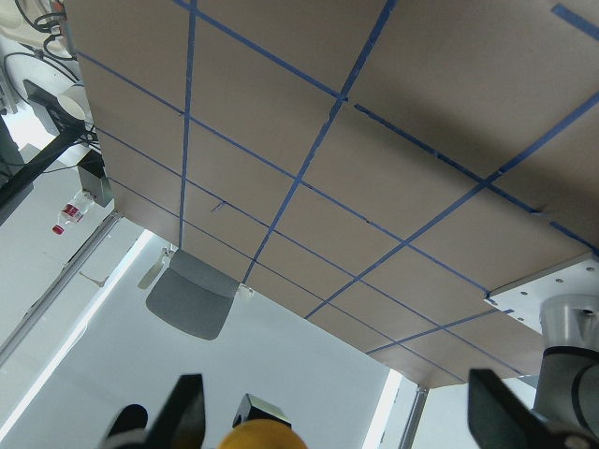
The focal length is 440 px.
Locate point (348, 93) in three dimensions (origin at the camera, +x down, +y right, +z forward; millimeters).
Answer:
(-183, 65, 604)

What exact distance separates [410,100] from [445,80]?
5.6 cm

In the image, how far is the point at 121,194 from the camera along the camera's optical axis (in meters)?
1.291

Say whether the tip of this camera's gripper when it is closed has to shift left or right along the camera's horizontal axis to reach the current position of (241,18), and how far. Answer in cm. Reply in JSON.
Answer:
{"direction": "left", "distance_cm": 9.1}

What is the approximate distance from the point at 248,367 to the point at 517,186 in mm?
1520

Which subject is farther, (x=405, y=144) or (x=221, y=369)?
(x=221, y=369)

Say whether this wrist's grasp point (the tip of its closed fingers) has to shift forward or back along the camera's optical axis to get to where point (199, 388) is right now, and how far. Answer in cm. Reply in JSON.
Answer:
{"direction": "back", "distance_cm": 2.2}

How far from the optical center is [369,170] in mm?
717

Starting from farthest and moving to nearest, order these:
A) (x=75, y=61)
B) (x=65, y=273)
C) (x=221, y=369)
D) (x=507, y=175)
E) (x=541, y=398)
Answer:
(x=221, y=369) → (x=65, y=273) → (x=75, y=61) → (x=541, y=398) → (x=507, y=175)

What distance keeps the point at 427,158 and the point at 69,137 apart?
3.397ft

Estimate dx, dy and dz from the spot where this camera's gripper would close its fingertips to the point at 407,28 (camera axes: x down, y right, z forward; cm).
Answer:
(-27.9, 10.8, 33.1)

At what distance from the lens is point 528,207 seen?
2.048 feet

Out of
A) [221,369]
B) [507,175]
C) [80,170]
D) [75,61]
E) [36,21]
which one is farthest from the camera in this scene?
[221,369]

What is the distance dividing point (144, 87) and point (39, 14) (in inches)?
10.76

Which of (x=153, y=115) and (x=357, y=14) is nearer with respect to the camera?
(x=357, y=14)

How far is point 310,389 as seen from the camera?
1868 mm

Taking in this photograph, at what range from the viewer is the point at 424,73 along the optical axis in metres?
0.527

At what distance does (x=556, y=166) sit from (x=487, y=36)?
0.200m

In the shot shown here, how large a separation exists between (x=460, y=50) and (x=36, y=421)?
196.0 cm

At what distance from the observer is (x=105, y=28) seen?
0.721m

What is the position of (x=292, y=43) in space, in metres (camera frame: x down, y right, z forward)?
(-0.241, -0.012, 0.579)

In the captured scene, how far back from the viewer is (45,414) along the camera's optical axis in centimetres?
170.1

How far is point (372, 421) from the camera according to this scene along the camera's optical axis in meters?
1.841

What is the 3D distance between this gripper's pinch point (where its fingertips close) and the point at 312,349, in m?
1.836

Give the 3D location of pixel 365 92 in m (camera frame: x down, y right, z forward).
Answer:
(-0.179, 0.087, 0.589)

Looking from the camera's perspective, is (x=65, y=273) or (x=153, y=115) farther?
(x=65, y=273)

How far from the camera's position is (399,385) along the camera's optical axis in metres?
1.841
